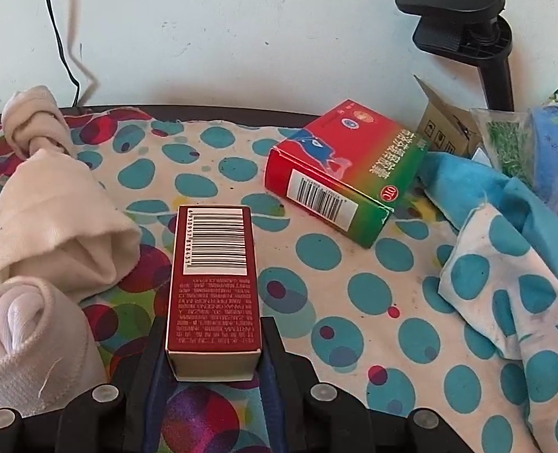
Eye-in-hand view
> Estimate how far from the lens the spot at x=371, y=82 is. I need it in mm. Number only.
282
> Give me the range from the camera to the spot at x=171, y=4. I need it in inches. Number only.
8.3
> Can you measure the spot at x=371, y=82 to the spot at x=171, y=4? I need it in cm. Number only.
17.8
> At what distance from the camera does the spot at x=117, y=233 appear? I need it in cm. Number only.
12.4
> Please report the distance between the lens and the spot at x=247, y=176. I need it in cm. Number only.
21.1
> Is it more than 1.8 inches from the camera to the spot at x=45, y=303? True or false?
true
